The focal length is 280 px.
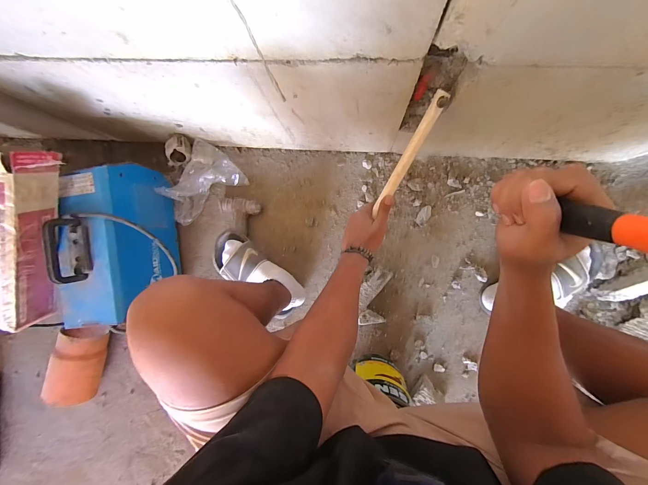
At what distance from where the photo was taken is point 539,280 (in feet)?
0.881

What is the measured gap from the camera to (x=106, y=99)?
1.742 feet

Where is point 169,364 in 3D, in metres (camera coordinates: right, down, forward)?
(-0.153, 0.121, 0.282)

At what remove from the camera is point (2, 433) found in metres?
0.773

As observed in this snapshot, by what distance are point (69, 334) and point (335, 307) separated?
27.29 inches

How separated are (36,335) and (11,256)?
0.517 m

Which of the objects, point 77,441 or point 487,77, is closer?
point 487,77

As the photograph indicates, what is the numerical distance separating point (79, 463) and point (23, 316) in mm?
536

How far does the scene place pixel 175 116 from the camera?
57.4cm

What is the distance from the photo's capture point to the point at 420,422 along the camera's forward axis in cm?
40.4

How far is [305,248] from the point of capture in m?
0.740

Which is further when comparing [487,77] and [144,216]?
[144,216]

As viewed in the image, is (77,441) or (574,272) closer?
(574,272)

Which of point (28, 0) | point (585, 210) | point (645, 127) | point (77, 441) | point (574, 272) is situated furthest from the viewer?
point (77, 441)

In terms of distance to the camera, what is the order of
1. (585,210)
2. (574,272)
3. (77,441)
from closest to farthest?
(585,210) < (574,272) < (77,441)

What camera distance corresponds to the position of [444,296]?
703mm

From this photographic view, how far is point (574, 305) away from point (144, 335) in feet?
2.832

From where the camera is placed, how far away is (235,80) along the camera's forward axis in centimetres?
42.8

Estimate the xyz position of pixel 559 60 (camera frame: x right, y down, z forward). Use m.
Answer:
(0.277, -0.214, 0.334)

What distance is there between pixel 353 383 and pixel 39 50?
2.136ft

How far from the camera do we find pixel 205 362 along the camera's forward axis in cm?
30.0

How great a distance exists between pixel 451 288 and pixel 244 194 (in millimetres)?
586

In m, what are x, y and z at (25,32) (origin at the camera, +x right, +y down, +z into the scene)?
(-0.377, -0.266, 0.359)
